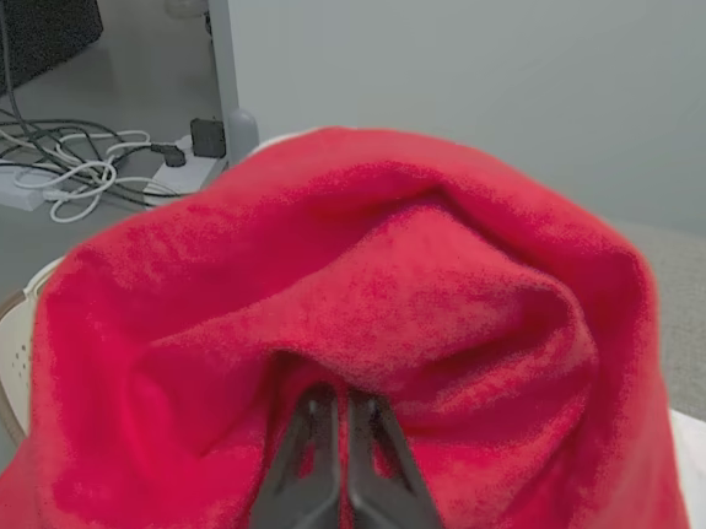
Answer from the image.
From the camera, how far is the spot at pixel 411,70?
Roughly 26.1 in

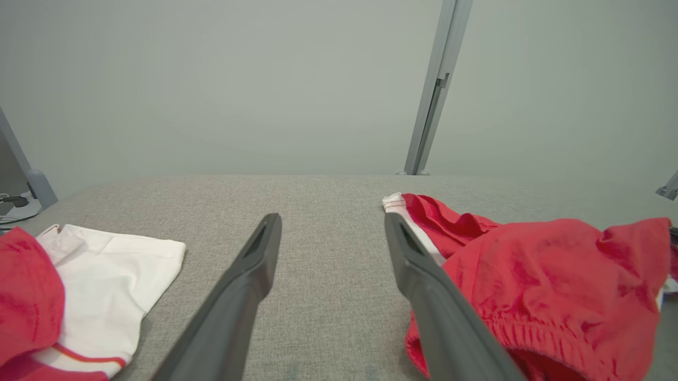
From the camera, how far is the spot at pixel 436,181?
Roughly 16.6 in

